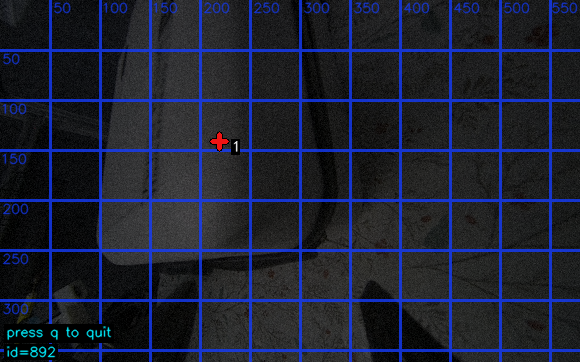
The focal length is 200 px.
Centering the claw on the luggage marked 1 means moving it 0.028 metres left and 0.057 metres up.
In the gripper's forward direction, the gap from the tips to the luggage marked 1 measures 0.036 metres.
